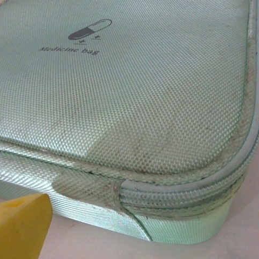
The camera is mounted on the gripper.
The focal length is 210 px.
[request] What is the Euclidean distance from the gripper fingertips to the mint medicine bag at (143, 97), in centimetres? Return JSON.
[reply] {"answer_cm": 5.1}
